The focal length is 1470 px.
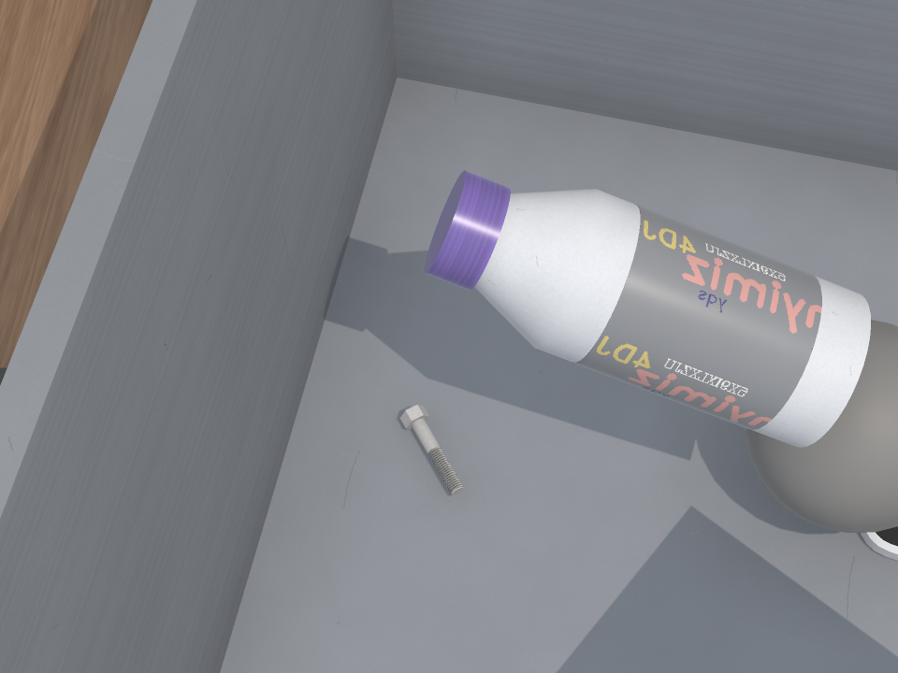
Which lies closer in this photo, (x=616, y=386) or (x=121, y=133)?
(x=121, y=133)

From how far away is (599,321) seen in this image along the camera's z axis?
386 mm

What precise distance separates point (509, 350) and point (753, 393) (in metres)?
0.129

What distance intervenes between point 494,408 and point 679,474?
0.066 m

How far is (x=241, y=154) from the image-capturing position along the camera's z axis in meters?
0.363

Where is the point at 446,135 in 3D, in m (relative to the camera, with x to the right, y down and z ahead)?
(-0.001, -0.075, 0.548)

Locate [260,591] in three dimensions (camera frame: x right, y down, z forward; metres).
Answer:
(-0.060, 0.082, 0.472)

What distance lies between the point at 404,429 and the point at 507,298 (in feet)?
0.378

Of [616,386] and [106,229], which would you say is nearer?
[106,229]

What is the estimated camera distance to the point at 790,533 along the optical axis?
48.0 centimetres

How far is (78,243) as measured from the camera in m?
0.279

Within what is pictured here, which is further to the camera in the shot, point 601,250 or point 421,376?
point 421,376

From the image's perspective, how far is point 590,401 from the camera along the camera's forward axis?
50.1 centimetres

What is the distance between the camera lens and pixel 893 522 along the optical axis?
441 mm

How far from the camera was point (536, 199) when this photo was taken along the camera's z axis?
15.53 inches

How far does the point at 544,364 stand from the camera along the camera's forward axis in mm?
507

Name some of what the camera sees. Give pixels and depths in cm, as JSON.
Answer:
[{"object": "bolt", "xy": [431, 446], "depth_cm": 48.7}]

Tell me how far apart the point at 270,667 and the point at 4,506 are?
21.9 centimetres
